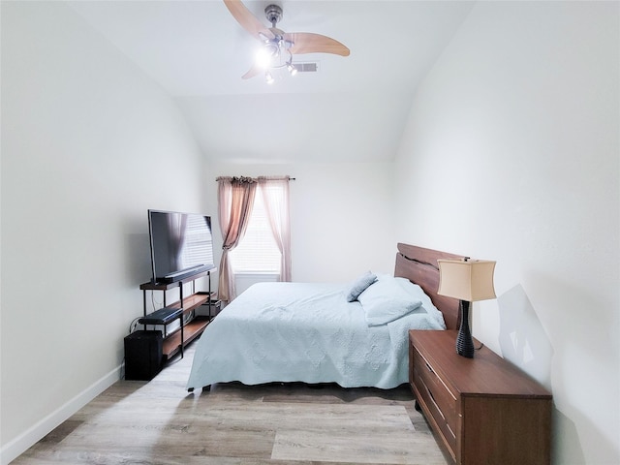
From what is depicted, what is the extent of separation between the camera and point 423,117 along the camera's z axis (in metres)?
2.85

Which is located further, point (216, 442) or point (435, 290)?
point (435, 290)

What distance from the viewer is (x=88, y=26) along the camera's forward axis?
2088 millimetres

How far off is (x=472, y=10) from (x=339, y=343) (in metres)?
2.80

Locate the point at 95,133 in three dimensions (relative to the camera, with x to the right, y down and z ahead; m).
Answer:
(-1.83, -0.85, 2.13)

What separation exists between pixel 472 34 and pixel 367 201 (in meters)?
2.52

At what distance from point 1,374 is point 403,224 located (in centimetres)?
400

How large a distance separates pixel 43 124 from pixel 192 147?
2139 millimetres

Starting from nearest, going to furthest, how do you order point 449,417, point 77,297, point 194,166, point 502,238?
point 449,417
point 502,238
point 77,297
point 194,166

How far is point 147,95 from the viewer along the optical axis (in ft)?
9.16

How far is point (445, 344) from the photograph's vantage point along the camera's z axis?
169 centimetres

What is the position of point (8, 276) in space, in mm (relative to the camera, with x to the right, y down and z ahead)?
(-1836, 268, 1515)

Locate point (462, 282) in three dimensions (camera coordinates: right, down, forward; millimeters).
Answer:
(883, 289, 1441)

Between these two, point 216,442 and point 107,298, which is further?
point 107,298

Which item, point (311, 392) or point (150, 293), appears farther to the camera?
point (150, 293)

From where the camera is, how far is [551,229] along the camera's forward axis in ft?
4.06

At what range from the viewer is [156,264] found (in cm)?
246

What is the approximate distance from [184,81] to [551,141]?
3416 millimetres

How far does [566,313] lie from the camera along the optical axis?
3.82 ft

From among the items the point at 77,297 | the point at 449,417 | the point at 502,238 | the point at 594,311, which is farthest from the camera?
the point at 77,297

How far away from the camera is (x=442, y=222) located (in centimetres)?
241

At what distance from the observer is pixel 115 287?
7.64ft

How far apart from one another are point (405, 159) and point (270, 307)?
272cm
